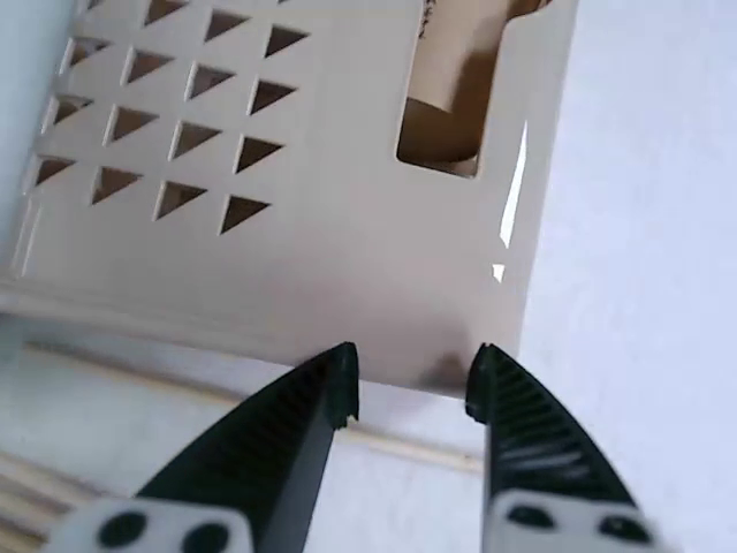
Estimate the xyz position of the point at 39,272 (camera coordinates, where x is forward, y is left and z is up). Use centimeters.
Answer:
(14.0, 9.1, 0.1)

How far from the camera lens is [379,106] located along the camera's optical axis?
14.6 cm

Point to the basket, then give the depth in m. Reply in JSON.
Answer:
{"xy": [301, 278], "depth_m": 0.141}

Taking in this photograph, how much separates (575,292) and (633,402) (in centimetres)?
4.6

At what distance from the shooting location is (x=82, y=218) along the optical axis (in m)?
0.14

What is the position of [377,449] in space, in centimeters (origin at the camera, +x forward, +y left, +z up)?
(18.1, 0.1, -6.0)

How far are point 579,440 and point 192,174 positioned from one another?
0.379ft

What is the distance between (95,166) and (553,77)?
0.13 metres

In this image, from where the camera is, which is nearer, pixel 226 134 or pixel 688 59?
pixel 226 134

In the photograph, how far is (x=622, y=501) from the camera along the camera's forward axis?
0.259ft

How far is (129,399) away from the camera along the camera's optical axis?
0.17 meters

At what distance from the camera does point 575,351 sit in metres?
0.19

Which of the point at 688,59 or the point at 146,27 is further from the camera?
the point at 688,59

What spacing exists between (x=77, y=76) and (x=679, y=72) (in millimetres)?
218

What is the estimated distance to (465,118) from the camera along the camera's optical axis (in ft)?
0.50

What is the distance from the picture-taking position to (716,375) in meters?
0.20

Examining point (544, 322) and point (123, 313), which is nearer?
point (123, 313)

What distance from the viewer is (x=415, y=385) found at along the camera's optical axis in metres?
0.14
